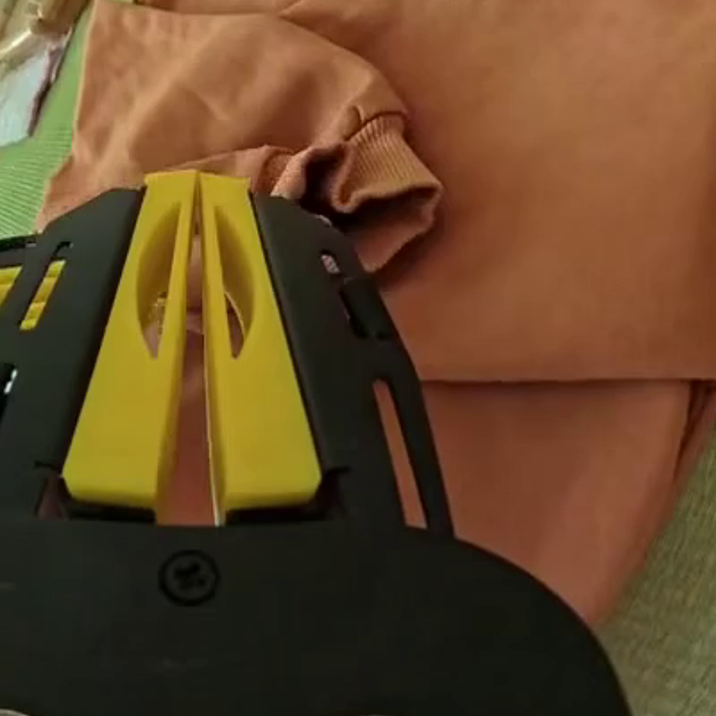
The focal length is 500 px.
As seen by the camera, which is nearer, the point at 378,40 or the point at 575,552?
the point at 575,552

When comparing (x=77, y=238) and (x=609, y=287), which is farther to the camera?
(x=609, y=287)

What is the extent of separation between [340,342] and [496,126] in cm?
19.2

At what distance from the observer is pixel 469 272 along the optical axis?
228mm

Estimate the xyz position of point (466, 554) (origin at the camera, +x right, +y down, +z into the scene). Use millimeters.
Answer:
(14, 25, 64)

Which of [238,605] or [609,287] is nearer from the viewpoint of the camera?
[238,605]

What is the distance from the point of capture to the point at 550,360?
7.90 inches

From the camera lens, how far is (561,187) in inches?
8.17

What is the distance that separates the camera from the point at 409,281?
0.794 feet

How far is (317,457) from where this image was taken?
0.07 meters

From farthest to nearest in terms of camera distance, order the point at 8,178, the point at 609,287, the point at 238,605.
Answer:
the point at 8,178, the point at 609,287, the point at 238,605

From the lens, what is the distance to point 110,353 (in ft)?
0.24

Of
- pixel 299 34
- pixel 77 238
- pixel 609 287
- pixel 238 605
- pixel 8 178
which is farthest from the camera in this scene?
pixel 8 178

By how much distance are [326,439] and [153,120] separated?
32.2 cm

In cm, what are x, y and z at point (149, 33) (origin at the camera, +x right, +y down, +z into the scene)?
(-19.5, -31.6, 39.2)

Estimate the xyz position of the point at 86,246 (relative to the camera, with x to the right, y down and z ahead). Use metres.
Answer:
(-0.050, -0.019, 0.082)

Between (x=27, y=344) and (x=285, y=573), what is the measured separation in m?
0.05

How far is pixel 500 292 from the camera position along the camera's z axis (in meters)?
0.22

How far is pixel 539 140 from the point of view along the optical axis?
8.50 inches

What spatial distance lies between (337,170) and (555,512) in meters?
0.17

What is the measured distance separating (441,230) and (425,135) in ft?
0.18

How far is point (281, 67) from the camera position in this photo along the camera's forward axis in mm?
258

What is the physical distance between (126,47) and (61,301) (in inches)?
19.26
